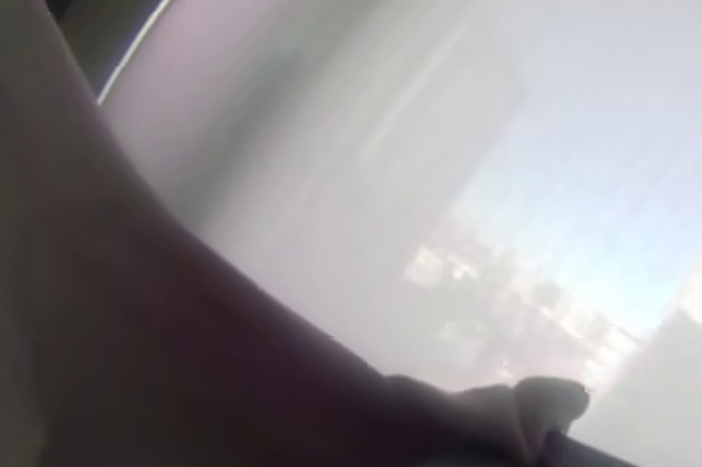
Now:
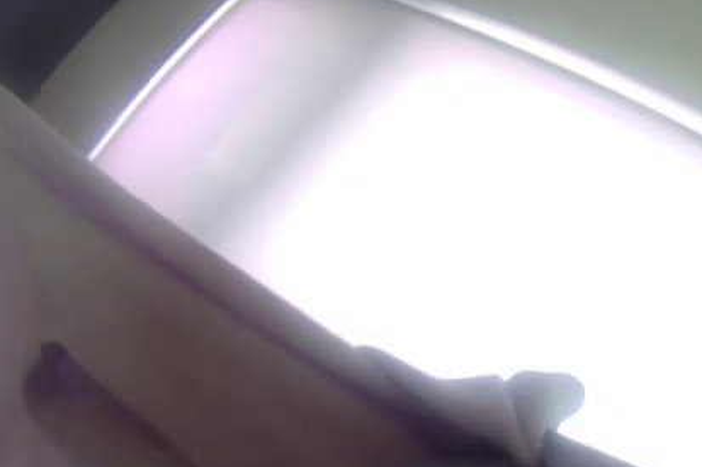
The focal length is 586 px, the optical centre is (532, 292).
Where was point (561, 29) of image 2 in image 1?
out of view
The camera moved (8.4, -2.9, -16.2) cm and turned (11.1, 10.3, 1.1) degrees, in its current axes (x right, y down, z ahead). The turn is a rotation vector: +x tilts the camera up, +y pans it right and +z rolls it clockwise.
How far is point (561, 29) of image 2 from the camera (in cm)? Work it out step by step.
In image 1: out of view, so can't triangulate
Depth by eye ~ 101.9 cm
